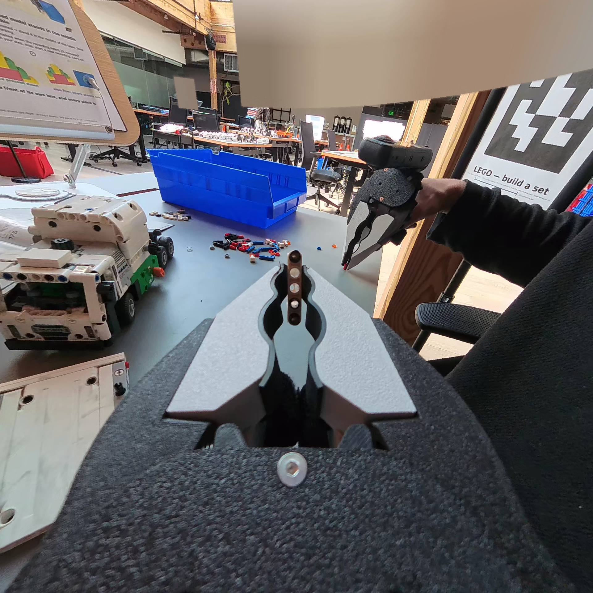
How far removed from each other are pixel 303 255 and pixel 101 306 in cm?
30.3

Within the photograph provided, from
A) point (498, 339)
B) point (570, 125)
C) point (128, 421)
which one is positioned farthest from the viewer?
point (570, 125)

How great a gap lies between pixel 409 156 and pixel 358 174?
150.96 inches

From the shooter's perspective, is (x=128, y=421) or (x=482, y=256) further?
(x=482, y=256)

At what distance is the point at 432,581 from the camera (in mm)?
37

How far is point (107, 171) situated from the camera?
12.185 feet

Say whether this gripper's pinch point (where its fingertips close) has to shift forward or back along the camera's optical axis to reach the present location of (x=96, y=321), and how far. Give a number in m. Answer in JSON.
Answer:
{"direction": "forward", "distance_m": 0.038}

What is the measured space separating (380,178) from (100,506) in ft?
1.35

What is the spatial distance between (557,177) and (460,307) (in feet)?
0.91

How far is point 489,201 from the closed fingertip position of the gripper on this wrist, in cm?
36.3

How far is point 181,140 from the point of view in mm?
2711

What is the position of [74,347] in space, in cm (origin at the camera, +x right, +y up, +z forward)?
(-17.8, -4.1, 19.9)

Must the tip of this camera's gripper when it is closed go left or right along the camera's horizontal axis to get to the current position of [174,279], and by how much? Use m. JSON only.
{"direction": "left", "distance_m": 0.157}

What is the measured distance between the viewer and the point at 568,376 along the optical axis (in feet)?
0.54

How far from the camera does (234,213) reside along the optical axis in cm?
52.1

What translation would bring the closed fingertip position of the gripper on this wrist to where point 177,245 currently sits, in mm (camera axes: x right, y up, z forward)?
(-190, 67, 245)

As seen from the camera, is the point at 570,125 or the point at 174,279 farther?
the point at 570,125

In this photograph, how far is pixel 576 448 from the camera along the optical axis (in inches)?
5.63

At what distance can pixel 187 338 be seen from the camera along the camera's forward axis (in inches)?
3.44

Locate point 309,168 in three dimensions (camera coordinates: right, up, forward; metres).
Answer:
(0.170, 1.665, 3.229)

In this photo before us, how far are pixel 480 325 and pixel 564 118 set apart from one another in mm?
375

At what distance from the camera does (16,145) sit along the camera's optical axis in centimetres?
300.0

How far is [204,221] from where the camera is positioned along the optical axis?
1.666 feet

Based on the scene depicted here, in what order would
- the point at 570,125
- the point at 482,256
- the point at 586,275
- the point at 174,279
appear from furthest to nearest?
the point at 570,125
the point at 482,256
the point at 174,279
the point at 586,275

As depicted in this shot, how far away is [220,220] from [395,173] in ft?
1.13

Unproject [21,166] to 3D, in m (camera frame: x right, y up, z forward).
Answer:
(-3.100, 1.469, 2.808)
